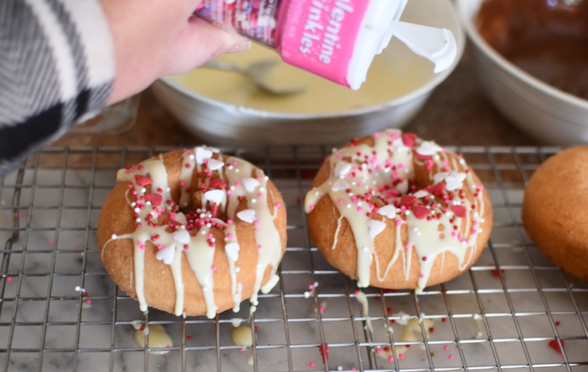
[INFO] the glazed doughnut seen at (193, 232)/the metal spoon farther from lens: the metal spoon
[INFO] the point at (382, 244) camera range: 16 inches
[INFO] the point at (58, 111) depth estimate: 12 inches
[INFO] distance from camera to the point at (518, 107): 19 inches
